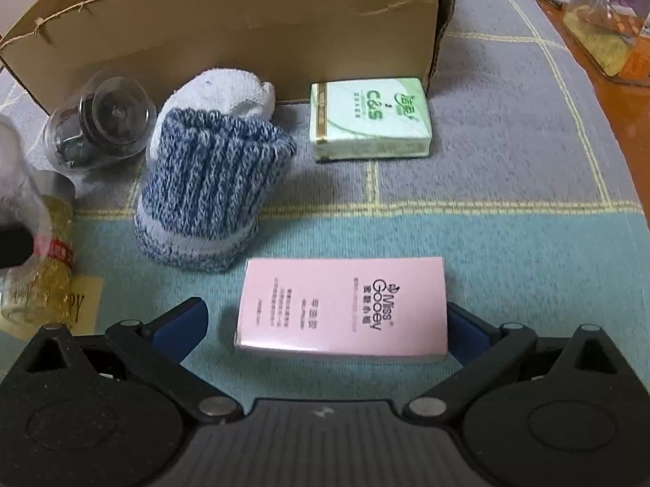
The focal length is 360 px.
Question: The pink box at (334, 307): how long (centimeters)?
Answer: It comes to about 7.5 centimeters.

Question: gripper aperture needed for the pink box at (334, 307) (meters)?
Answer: I'd put it at 0.035 meters.

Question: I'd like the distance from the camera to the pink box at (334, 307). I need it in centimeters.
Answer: Its depth is about 12.3 centimeters.

